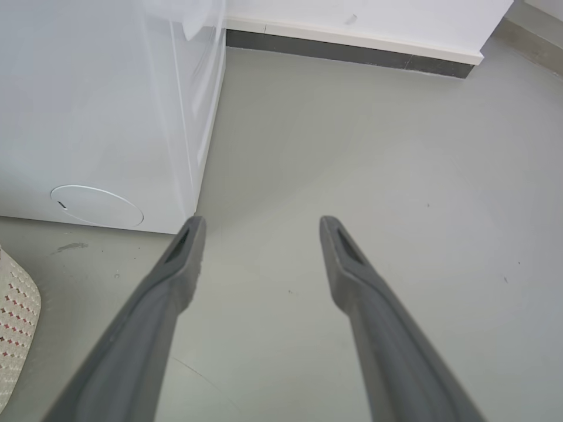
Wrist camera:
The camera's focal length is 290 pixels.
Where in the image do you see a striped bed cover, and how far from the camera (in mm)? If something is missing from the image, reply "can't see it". can't see it
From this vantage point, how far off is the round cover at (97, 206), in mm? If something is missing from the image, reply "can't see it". 357 mm
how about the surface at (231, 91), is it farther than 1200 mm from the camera no
